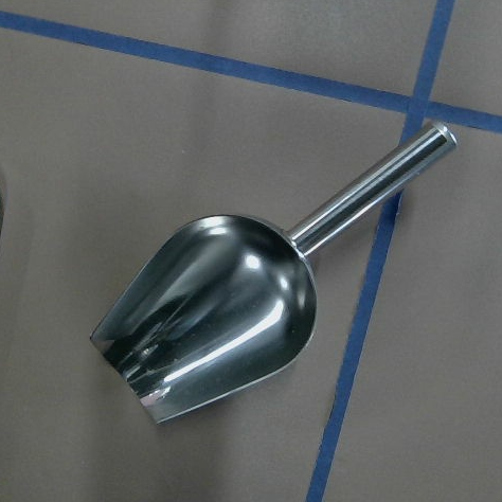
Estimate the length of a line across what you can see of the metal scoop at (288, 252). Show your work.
Physical span ≈ 23.0 cm
Edges: (126, 381), (446, 128)
Span in pixels = √((446 - 126)² + (381 - 128)²) = 408 px
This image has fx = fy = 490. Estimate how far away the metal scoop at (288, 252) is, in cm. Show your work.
Depth = focal length × physical span / span in pixels = 490 × 23.0 / 408 = 27.6 cm
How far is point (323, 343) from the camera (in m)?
0.307
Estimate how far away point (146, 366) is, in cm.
29.8
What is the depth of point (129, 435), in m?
0.323
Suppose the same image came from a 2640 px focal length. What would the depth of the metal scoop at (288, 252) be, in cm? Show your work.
Depth = focal length × physical span / span in pixels = 2640 × 23.0 / 408 = 148.8 cm
